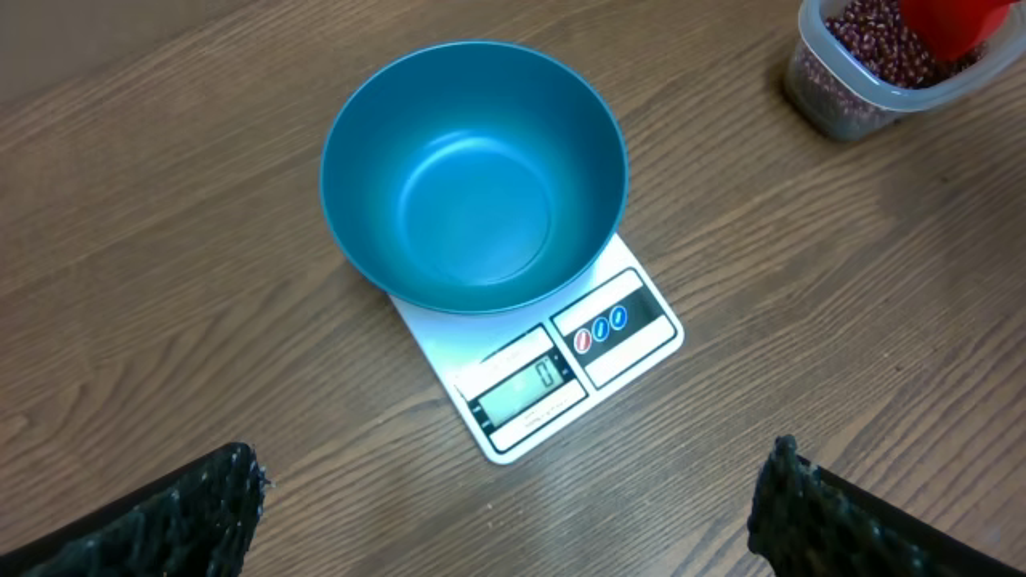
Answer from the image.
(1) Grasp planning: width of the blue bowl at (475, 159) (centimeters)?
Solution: It's about 16.6 cm across.
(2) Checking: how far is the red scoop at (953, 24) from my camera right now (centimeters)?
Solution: Its depth is about 36.0 cm.
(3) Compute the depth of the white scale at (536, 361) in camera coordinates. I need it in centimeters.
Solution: 33.1 cm, roughly.
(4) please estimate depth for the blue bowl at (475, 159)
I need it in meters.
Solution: Maybe 0.354 m.
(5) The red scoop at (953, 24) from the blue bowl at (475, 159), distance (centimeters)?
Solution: 34.6 cm
